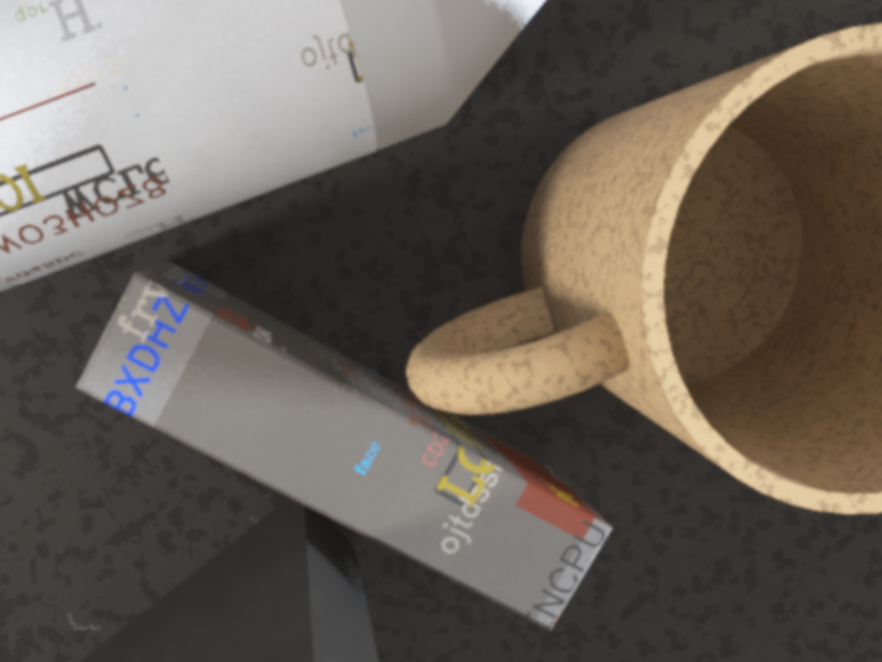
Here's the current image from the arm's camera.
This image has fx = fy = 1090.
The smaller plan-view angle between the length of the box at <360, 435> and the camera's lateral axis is 30°.
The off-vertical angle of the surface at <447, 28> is 46°.
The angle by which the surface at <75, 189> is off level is 39°.
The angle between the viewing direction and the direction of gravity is 10°.
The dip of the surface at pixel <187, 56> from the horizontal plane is 14°.
